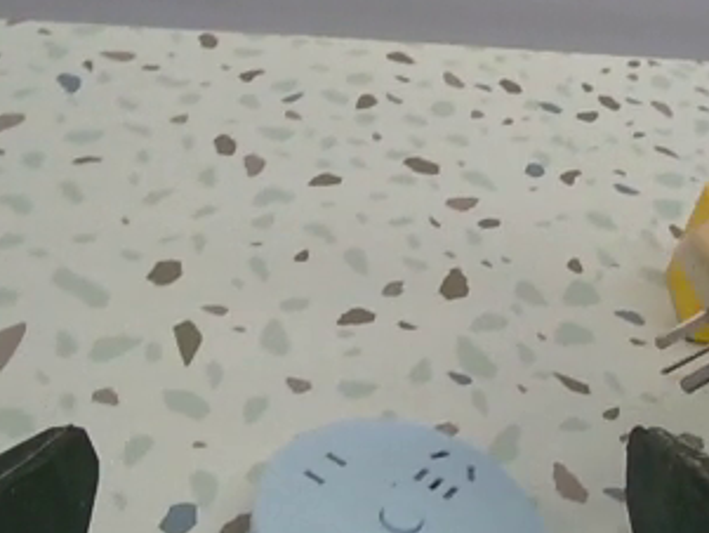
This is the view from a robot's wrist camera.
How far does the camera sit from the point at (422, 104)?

59.0 centimeters.

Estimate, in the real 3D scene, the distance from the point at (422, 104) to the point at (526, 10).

16.1 centimeters.

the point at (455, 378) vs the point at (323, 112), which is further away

The point at (323, 112).

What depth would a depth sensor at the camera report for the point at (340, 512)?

30.6 centimeters.

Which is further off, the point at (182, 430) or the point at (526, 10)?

The point at (526, 10).

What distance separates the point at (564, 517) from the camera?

36.0 centimeters.

